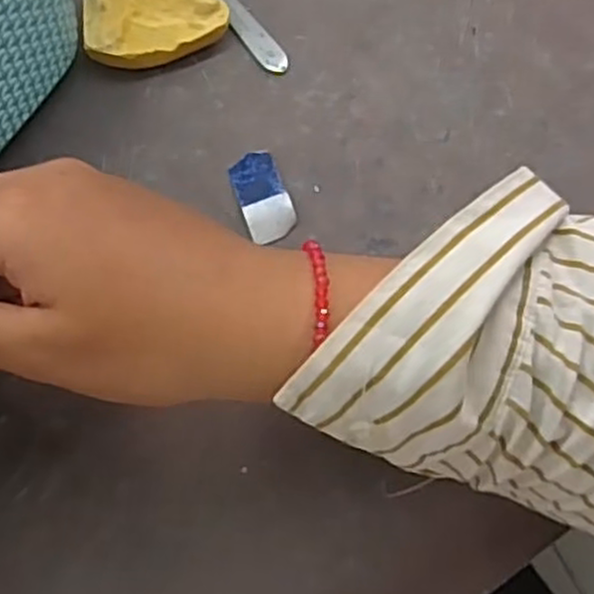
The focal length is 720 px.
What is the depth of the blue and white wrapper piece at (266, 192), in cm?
31.1
